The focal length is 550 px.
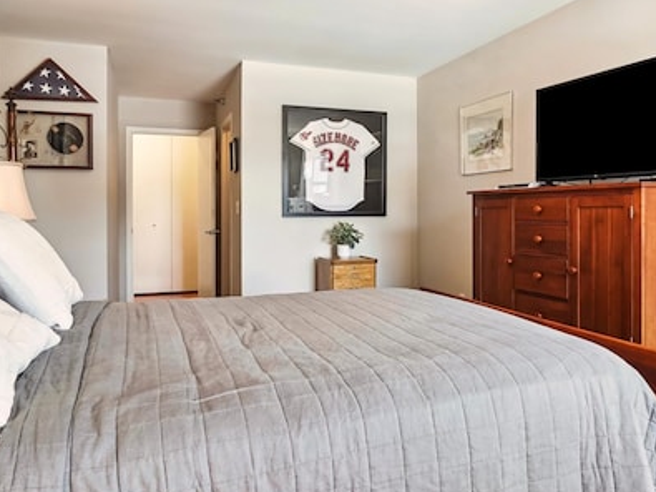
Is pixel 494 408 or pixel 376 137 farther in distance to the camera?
pixel 376 137

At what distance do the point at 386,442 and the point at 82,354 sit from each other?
31.8 inches

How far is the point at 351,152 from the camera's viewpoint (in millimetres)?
5201

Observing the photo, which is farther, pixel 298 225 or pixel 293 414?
pixel 298 225

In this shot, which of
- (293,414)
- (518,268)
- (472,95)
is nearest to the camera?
(293,414)

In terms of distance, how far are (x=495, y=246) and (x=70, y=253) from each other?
3.34m

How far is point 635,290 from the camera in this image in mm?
2181

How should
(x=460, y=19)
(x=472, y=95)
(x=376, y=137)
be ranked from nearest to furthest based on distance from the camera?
1. (x=460, y=19)
2. (x=472, y=95)
3. (x=376, y=137)

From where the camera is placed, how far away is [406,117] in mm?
5349

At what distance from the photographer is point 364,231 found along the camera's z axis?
530 centimetres

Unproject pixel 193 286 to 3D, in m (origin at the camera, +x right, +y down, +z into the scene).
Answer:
(-1.82, 0.56, 8.00)

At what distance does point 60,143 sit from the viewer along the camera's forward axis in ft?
15.1

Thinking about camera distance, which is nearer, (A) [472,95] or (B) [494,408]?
(B) [494,408]

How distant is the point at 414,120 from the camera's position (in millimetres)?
5368

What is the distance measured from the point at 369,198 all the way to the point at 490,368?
13.6 ft

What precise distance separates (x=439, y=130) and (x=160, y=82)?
2863mm

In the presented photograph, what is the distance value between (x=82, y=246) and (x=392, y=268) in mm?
2657

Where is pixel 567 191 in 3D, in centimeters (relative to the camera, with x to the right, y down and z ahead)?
(116, -26, 252)

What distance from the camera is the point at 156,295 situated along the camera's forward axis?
7846mm

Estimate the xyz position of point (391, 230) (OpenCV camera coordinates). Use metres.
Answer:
(0.63, -0.16, 5.36)

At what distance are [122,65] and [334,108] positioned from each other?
6.19 feet

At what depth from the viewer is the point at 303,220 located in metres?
5.13

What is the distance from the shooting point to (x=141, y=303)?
2.27 m
